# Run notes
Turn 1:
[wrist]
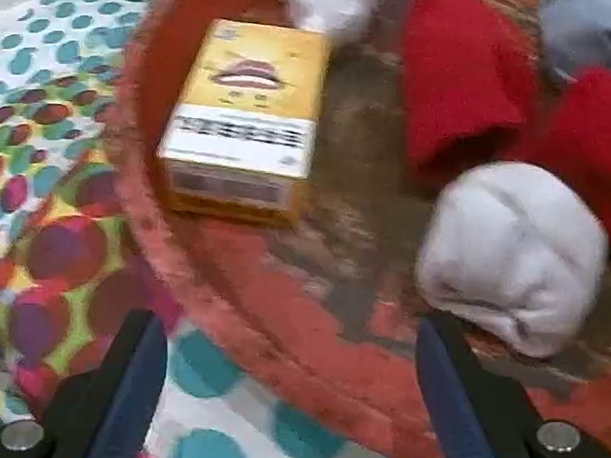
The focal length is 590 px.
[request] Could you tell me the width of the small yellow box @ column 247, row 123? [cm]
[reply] 5 cm
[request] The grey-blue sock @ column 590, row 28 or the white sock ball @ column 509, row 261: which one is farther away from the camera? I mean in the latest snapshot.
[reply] The grey-blue sock
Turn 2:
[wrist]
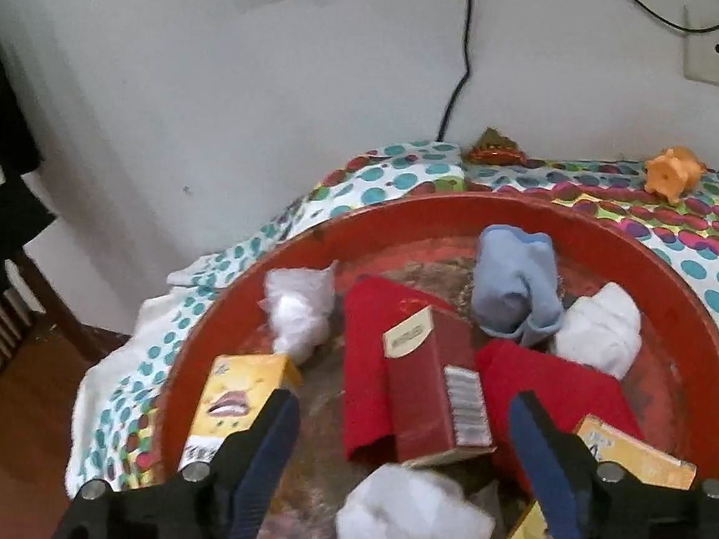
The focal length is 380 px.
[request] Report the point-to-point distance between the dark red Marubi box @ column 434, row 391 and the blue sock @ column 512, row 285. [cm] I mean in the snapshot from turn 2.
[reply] 8 cm
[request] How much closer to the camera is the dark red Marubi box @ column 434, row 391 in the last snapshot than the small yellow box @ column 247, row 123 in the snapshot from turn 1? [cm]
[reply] 7 cm
